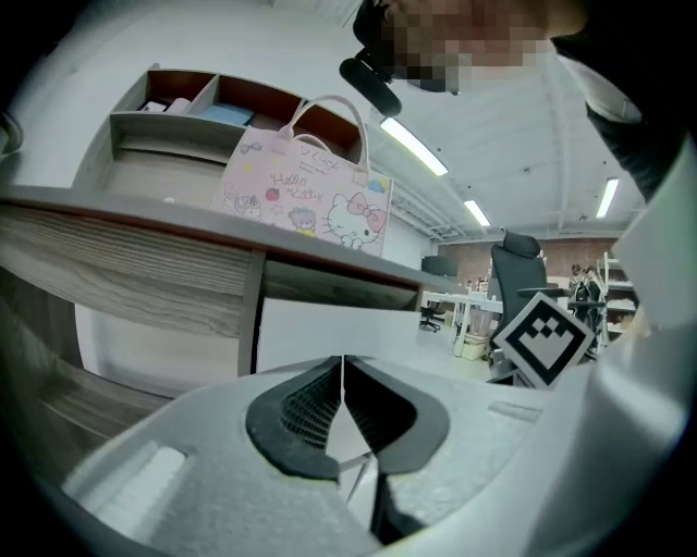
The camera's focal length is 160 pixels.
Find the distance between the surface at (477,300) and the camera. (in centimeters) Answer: 170.2 cm
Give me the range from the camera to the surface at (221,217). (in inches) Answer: 2.8 in
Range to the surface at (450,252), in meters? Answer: 5.029 m
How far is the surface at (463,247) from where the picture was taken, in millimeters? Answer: 4653 mm
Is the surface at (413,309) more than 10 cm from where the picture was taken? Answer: yes
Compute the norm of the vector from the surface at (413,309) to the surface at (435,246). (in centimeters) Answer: 596.8 cm
